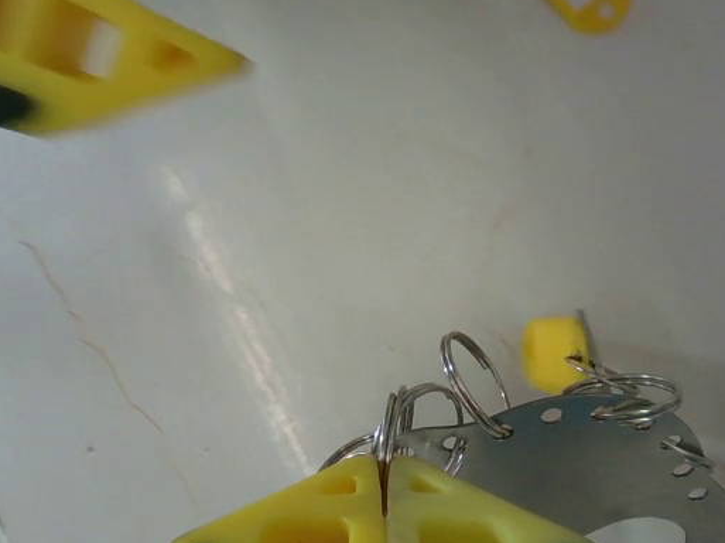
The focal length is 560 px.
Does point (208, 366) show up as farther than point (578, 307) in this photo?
Yes

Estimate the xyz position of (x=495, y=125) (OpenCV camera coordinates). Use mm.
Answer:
(45, -49, 187)

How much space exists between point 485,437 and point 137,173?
0.173m

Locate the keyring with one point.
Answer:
(578,465)

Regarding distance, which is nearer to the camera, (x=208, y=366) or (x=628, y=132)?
(x=628, y=132)

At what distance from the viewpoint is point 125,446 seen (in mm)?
216

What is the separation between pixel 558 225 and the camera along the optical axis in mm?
181

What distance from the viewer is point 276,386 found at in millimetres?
202

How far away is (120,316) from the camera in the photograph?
217 mm

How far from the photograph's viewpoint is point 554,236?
0.181 m

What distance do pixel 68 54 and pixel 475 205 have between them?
0.422 feet

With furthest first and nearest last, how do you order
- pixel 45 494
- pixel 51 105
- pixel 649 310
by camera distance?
pixel 45 494 → pixel 649 310 → pixel 51 105

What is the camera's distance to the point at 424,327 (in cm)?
19.1

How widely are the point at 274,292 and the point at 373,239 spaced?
1.62 inches

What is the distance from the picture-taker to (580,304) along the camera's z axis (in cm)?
17.9

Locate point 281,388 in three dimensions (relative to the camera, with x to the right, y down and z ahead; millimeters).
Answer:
(-29, 43, 202)

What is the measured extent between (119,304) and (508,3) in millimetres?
179

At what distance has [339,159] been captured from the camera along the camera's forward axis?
199 millimetres
